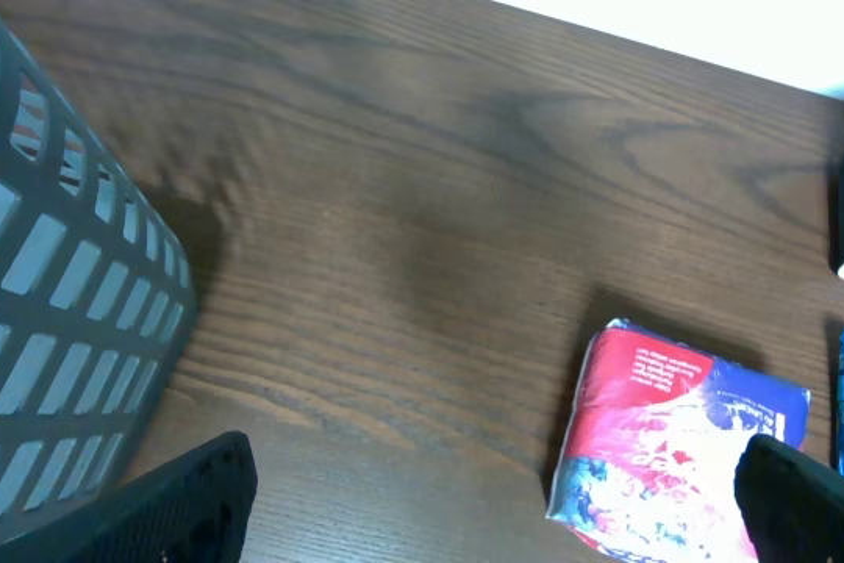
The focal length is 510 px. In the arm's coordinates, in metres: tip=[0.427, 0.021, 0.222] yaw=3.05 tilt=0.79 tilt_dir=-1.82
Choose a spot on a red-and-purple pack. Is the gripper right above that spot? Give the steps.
Red-and-purple pack: at (674, 405)
Going straight down, the gripper lands at: (433, 453)
Error right in the picture: about 0.129 m
Error up in the picture: about 0.027 m
Picture right, in the arm's axes = (cos(yaw), sin(yaw)) = (cos(3.05), sin(3.05)) = (-0.996, 0.091)
Picture up, in the arm's axes = (-sin(yaw), cos(yaw)) = (-0.091, -0.996)
Move = error right * picture right + error up * picture up = 0.129 * (-0.996, 0.091) + 0.027 * (-0.091, -0.996) = (-0.131, -0.015) m
New position = tip + move = (0.427, 0.021) + (-0.131, -0.015) = (0.296, 0.006) m
Length of the move = sqrt((-0.131)^2 + (-0.015)^2) = 0.132 m
Lined up (within 0.02 m)? 0.132 >= 0.02, so no
